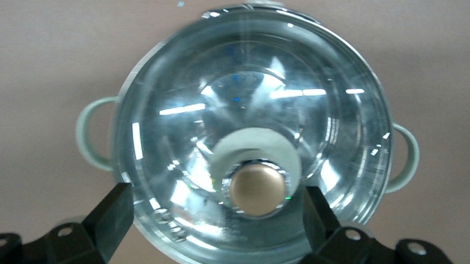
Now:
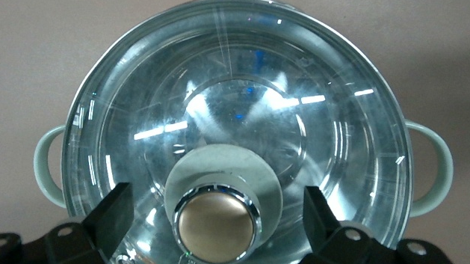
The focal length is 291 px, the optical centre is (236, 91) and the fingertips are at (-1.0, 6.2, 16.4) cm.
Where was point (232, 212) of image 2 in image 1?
[270, 180]
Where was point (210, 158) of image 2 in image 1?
[249, 138]
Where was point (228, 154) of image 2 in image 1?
[262, 136]
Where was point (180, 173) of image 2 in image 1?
[225, 148]
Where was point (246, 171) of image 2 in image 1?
[276, 150]
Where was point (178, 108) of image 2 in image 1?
[198, 91]
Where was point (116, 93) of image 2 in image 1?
[157, 78]
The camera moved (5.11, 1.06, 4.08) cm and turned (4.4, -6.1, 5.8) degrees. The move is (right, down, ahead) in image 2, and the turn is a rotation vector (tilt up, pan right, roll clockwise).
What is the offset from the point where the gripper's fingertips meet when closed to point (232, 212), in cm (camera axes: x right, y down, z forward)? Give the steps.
In image 1: (270, 180)
Lens distortion: small
Corrected for the turn = (270, 180) rotated by (-4.4, 6.1, -5.8) degrees = (314, 201)
Parallax in x = 314 - 232 = 82 px
Pixels from centre = 314 - 236 = 78 px
Depth = (focal length × move right - pixels from centre × move ahead) / parallax = (291 × 5.11 - 78 × 4.08) / 82 = (1487.01 - 318.24) / 82 = 1168.77 / 82 = 14.3 cm
Right of the camera = (x - centre x) × depth / focal length = (232 - 236) × 14.3 / 291 = -0.2 cm
Down from the camera = (y - centre y) × depth / focal length = (212 - 91) × 14.3 / 291 = 5.9 cm
Offset = (right, down, depth) - fingertips = (-0.2, 5.9, 14.3) - (-1.0, 6.2, 16.4) = (0.8, -0.3, -2.1) cm
Between the fingers? yes
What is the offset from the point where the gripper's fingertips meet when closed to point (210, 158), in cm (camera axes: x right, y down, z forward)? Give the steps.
In image 1: (249, 138)
Lens distortion: small
Corrected for the turn = (249, 138) rotated by (-4.4, 6.1, -5.8) degrees = (287, 159)
Parallax in x = 287 - 210 = 77 px
Pixels from centre = 287 - 236 = 51 px
Depth = (focal length × move right - pixels from centre × move ahead) / parallax = (291 × 5.11 - 51 × 4.08) / 77 = (1487.01 - 208.08) / 77 = 1278.93 / 77 = 16.6 cm
Right of the camera = (x - centre x) × depth / focal length = (210 - 236) × 16.6 / 291 = -1.5 cm
Down from the camera = (y - centre y) × depth / focal length = (158 - 91) × 16.6 / 291 = 3.8 cm
Offset = (right, down, depth) - fingertips = (-1.5, 3.8, 16.6) - (-1.0, 6.2, 16.4) = (-0.5, -2.4, 0.2) cm
Between the fingers? no
